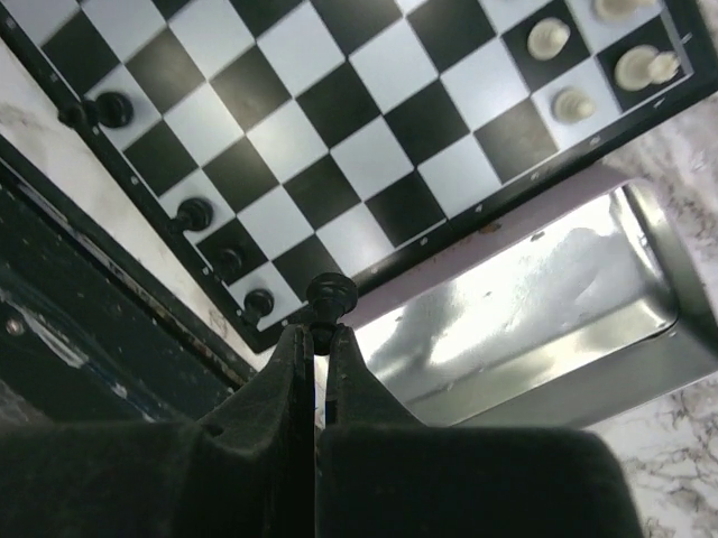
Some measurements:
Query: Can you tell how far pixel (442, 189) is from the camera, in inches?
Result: Pixel (442, 189) sits about 10.0 in away.
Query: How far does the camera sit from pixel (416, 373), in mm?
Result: Close to 308 mm.
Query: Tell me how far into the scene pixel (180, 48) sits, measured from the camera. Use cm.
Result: Looks like 23.7 cm.
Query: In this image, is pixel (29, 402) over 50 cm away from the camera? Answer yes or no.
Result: No.
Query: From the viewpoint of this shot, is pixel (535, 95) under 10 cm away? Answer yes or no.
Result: No.
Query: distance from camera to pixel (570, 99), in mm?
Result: Roughly 227 mm from the viewpoint.
